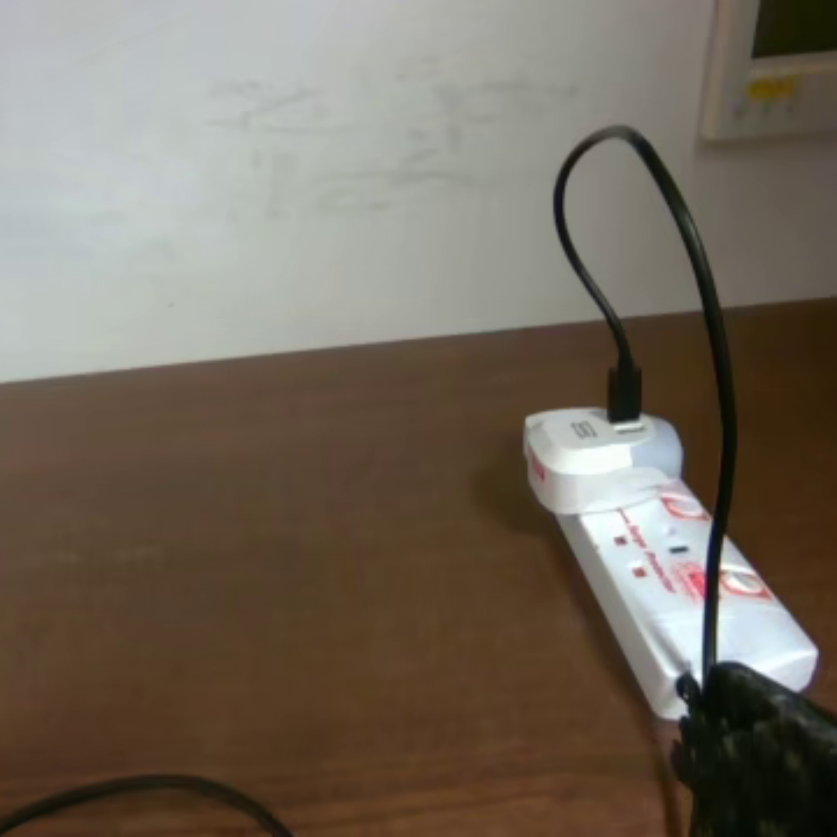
Do I correct left or right to get aligned with the white block adapter @ 603,466?
Easy: right.
